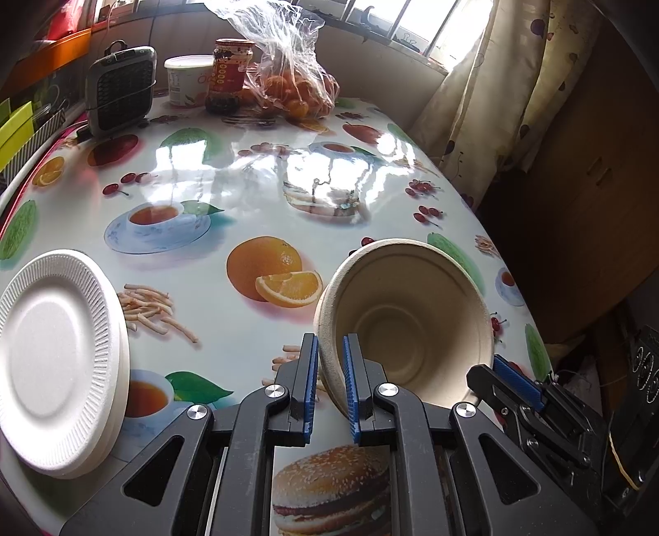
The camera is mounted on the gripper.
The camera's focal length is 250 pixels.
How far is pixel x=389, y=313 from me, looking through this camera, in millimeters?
192

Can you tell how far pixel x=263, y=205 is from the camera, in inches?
9.7

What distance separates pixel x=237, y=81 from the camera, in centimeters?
29.9

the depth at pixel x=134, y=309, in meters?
0.150

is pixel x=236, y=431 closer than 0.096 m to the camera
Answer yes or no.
Yes

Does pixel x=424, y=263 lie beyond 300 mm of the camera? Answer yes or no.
No

